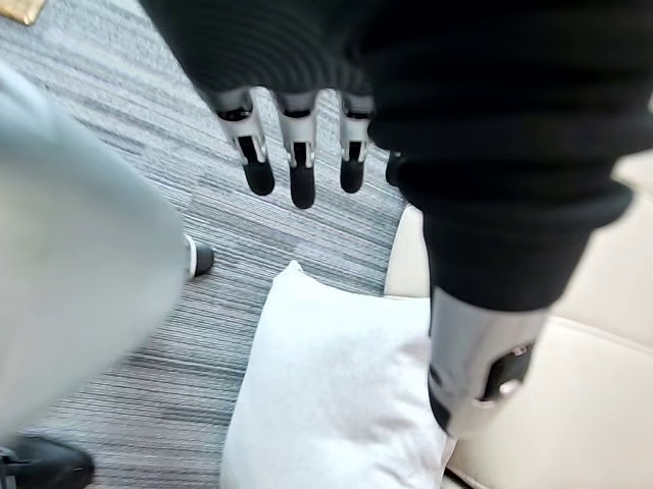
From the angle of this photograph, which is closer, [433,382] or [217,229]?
[433,382]

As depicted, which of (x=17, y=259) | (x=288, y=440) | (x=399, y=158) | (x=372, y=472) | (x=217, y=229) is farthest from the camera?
(x=217, y=229)

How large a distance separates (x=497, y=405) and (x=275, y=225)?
524mm

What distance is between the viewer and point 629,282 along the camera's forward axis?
12.26 inches

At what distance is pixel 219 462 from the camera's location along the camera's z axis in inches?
19.60

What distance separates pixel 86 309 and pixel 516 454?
0.38 m

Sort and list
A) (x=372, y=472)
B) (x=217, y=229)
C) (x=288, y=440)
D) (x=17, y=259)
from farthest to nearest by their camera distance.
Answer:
1. (x=217, y=229)
2. (x=288, y=440)
3. (x=372, y=472)
4. (x=17, y=259)

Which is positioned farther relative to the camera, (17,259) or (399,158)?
(17,259)

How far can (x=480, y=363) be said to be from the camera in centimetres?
7.9

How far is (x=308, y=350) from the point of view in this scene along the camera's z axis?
0.38 m

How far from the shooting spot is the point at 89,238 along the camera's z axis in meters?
0.15

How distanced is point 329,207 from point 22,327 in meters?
0.53

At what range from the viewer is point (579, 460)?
11.02 inches

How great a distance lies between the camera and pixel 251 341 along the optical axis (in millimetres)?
539

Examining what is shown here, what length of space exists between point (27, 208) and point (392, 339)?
10.97 inches

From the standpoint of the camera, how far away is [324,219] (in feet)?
2.05

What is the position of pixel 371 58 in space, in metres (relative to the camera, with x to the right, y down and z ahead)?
(0.007, -0.038, 0.062)

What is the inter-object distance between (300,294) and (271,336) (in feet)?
0.24

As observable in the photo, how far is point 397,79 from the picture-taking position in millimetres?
60

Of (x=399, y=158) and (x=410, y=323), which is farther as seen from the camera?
(x=410, y=323)

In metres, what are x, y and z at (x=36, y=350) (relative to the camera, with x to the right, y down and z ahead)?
(-0.141, 0.046, 0.146)

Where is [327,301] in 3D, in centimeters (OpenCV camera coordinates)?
(-1.1, 6.3, 41.0)

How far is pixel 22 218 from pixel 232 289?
422 mm
